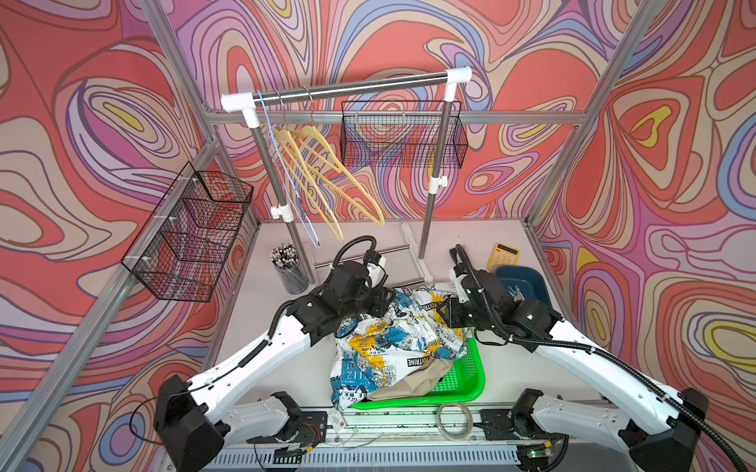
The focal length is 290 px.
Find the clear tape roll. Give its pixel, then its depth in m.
(440, 428), 0.732 m
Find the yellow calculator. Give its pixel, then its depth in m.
(502, 255), 1.091 m
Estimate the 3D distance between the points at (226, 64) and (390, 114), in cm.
48.1
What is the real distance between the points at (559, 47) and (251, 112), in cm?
83.0
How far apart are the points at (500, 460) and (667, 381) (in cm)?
43.3
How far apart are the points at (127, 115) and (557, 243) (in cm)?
133.1
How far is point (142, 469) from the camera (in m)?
0.669
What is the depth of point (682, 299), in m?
0.632
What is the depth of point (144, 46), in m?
0.689
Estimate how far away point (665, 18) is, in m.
0.678
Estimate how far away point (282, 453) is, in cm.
72.3
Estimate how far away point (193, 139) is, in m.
0.872
